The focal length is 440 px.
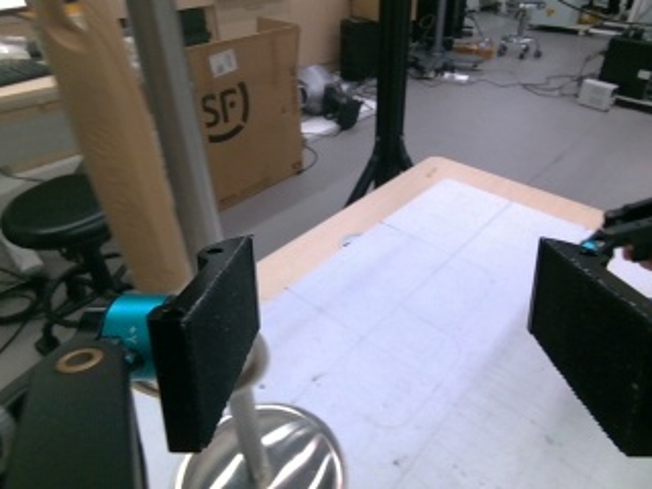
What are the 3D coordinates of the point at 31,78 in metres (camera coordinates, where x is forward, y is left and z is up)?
(1.365, 0.876, 0.496)

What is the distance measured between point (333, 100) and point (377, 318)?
2242mm

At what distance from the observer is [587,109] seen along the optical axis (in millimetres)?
2776

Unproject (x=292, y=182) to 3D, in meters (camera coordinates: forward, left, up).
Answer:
(2.132, 0.157, 0.297)

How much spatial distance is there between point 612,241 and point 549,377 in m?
0.17

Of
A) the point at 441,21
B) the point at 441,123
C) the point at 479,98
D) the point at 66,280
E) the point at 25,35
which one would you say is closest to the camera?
the point at 66,280

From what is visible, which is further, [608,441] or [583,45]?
[583,45]

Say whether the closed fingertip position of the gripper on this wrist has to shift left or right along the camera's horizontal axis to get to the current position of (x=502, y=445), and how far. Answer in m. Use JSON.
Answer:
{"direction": "right", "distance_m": 0.146}

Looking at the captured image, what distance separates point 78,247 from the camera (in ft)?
3.71

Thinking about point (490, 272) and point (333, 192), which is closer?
point (490, 272)

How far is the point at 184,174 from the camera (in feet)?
0.67

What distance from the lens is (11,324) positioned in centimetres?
144.3

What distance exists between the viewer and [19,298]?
4.993 feet

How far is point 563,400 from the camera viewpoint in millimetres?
430

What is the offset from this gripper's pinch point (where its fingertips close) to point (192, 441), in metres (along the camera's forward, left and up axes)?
(-0.037, 0.039, -0.026)

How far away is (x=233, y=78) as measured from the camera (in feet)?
5.60

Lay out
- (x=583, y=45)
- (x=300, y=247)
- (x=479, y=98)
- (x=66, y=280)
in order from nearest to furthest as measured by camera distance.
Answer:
(x=300, y=247) → (x=66, y=280) → (x=479, y=98) → (x=583, y=45)

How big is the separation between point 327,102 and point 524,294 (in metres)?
2.26

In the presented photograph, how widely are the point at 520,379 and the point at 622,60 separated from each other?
3.00 m

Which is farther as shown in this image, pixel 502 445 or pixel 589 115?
pixel 589 115

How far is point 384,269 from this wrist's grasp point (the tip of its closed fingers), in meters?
0.49

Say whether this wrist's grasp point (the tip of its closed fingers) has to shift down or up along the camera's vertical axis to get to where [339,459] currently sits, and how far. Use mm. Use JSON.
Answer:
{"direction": "down", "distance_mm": 184}

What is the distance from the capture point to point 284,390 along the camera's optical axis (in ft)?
1.50

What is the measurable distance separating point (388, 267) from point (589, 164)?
2.06 metres

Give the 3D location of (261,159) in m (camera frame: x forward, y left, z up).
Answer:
(1.980, 0.281, 0.374)

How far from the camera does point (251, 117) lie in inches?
72.42

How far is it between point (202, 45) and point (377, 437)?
5.011 feet
